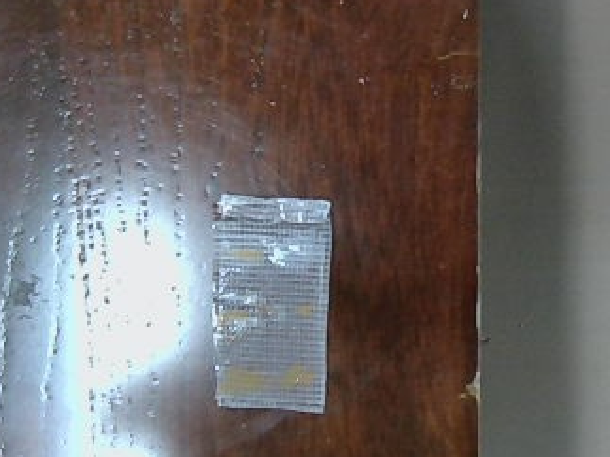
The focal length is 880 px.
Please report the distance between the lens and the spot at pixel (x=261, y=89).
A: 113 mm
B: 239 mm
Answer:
B
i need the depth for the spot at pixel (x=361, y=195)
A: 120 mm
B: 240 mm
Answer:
B
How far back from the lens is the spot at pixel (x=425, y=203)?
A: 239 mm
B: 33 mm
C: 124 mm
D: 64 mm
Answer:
A
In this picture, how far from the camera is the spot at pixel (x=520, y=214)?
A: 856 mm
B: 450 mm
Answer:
B
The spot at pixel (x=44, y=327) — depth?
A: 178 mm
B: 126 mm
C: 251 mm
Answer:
C
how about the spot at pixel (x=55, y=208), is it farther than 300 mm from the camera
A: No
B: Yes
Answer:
A
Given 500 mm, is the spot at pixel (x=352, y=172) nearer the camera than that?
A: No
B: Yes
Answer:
B
